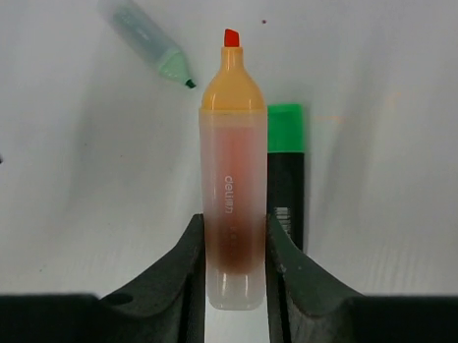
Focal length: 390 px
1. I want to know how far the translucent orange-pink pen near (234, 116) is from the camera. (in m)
about 0.124 m
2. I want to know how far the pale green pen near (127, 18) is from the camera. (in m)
about 0.285 m
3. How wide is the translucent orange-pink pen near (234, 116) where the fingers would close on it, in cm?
about 2.2 cm
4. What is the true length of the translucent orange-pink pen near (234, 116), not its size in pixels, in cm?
about 10.0 cm
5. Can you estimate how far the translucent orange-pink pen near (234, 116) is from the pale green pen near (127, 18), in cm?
about 20.5 cm
